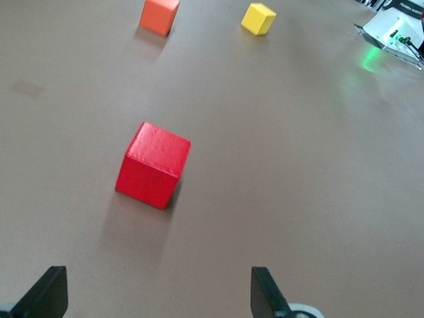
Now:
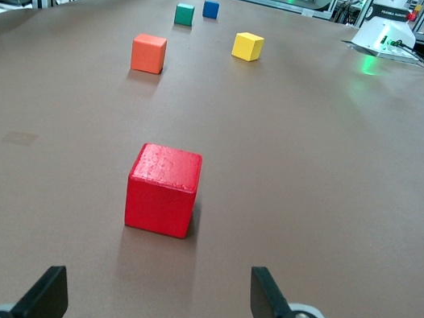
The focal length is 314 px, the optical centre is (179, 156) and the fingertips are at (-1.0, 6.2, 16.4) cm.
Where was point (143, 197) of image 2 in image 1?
[135, 173]
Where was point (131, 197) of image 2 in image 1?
[124, 170]
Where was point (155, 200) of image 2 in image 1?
[145, 176]
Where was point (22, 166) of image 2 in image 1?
[28, 120]
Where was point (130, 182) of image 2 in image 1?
[125, 158]
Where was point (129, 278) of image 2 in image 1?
[113, 237]
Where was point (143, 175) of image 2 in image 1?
[138, 154]
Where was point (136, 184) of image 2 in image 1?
[130, 161]
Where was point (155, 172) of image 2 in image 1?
[148, 153]
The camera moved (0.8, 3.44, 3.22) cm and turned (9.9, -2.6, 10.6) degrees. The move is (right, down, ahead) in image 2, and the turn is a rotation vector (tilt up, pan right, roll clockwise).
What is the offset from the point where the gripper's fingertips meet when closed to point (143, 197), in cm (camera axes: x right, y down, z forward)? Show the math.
In image 1: (135, 173)
Lens distortion: small
With the camera's turn undone = (135, 173) rotated by (-9.9, 2.6, -10.6) degrees = (157, 235)
Shift in y = 235 - 197 = 38 px
Pixels from centre = 235 - 156 = 79 px
Depth = (focal length * move down - pixels from centre * move ahead) / shift = (314 * 3.44 - 79 * 3.22) / 38 = (1080.16 - 254.38) / 38 = 825.78 / 38 = 21.7 cm
Right of the camera = (x - centre x) * depth / focal length = (143 - 179) * 21.7 / 314 = -2.5 cm
Down from the camera = (y - centre y) * depth / focal length = (197 - 156) * 21.7 / 314 = 2.8 cm
Offset = (right, down, depth) - fingertips = (-2.5, 2.8, 21.7) - (-1.0, 6.2, 16.4) = (-1.5, -3.4, 5.3) cm
Between the fingers? no
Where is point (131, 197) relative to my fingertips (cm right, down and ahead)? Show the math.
In image 1: (124, 170)
Lens distortion: small
With the camera's turn undone = (124, 170) rotated by (-9.9, 2.6, -10.6) degrees = (146, 234)
Shift in y = 234 - 197 = 37 px
Pixels from centre = 234 - 156 = 78 px
Depth = (focal length * move down - pixels from centre * move ahead) / shift = (314 * 3.44 - 78 * 3.22) / 37 = (1080.16 - 251.16) / 37 = 829 / 37 = 22.4 cm
Right of the camera = (x - centre x) * depth / focal length = (131 - 179) * 22.4 / 314 = -3.4 cm
Down from the camera = (y - centre y) * depth / focal length = (197 - 156) * 22.4 / 314 = 2.9 cm
Offset = (right, down, depth) - fingertips = (-3.4, 2.9, 22.4) - (-1.0, 6.2, 16.4) = (-2.4, -3.3, 6.0) cm
Between the fingers? no
